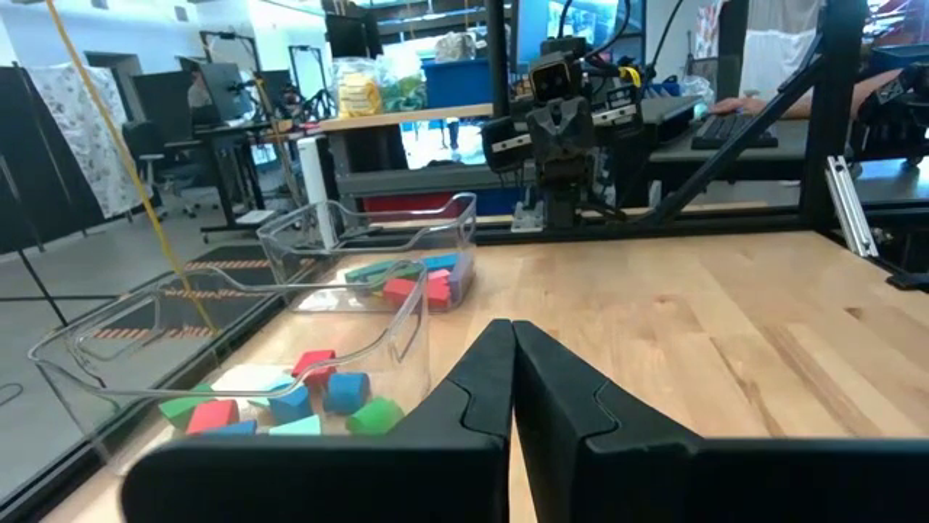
From this photo, how wide is the small blue block at pixel (350,384)? Answer in m. Just the number.
0.03
For this image, determine the depth of the small blue block at pixel (350,384). Answer in m. Just the number.
0.30
